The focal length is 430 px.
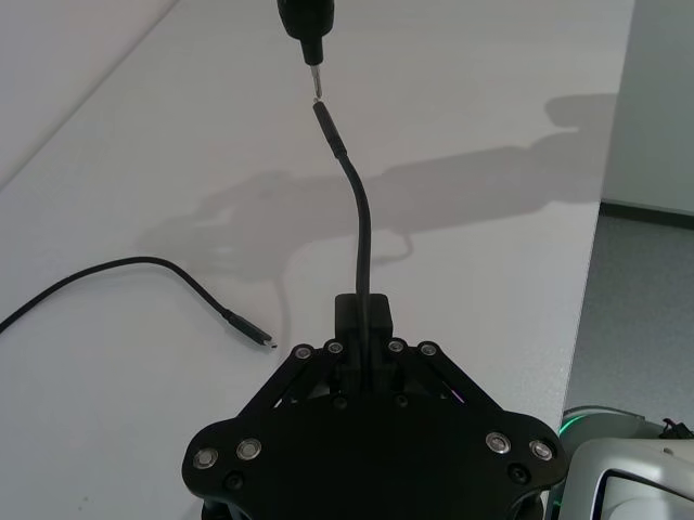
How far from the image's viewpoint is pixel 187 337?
0.911 feet

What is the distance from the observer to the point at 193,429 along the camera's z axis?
24.4cm

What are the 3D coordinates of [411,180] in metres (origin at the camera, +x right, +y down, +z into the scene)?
(0.055, -0.068, 0.356)

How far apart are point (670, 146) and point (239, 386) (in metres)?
1.351

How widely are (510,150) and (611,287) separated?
3.851 feet

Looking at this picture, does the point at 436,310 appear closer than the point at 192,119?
Yes

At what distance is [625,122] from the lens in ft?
3.720

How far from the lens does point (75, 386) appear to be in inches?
10.55

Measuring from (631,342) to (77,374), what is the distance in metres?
1.375

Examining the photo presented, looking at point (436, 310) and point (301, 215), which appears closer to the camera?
point (436, 310)

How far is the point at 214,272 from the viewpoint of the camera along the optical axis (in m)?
0.303

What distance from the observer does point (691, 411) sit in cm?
109.4

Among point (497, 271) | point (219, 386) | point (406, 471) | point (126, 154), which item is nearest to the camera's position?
point (406, 471)

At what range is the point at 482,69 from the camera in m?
0.454

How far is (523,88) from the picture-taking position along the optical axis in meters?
0.432

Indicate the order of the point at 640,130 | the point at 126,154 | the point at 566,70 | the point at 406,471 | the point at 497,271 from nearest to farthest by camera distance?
the point at 406,471 < the point at 497,271 < the point at 126,154 < the point at 566,70 < the point at 640,130

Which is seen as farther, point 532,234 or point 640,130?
point 640,130

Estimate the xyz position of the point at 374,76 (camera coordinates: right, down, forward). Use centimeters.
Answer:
(3.0, -19.6, 44.9)

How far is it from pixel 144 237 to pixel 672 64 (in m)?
1.211

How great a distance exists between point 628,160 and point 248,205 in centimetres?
128.0

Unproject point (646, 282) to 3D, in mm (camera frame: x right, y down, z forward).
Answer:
(946, 64, 1328)

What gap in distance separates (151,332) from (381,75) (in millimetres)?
340

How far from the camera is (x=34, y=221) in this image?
1.133ft
